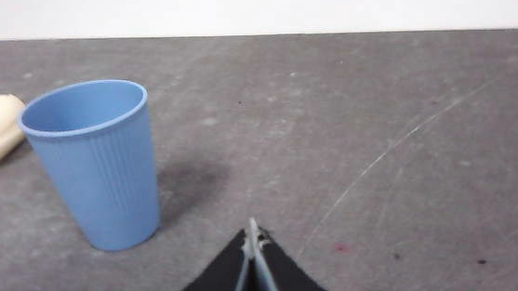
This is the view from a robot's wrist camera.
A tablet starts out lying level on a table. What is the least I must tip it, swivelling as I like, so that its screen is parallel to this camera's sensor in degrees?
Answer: 59
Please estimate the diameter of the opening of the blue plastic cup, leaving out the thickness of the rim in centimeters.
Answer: 8
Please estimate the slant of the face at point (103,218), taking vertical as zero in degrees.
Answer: 7
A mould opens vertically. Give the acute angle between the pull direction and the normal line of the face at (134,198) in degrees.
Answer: 82
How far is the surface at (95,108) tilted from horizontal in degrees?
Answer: 77
